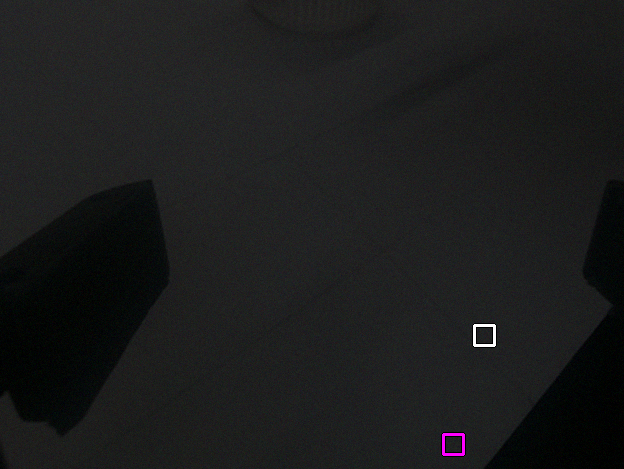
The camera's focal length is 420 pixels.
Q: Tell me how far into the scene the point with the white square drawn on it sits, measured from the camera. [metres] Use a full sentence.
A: The picture puts the point with the white square drawn on it at a depth of 0.215 m.
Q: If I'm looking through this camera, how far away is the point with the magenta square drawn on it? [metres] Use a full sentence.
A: Along the camera's viewing axis, the point with the magenta square drawn on it is 0.184 m out.
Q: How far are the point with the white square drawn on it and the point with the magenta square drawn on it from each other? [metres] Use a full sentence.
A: distance from the point with the white square drawn on it to the point with the magenta square drawn on it is roughly 0.058 m
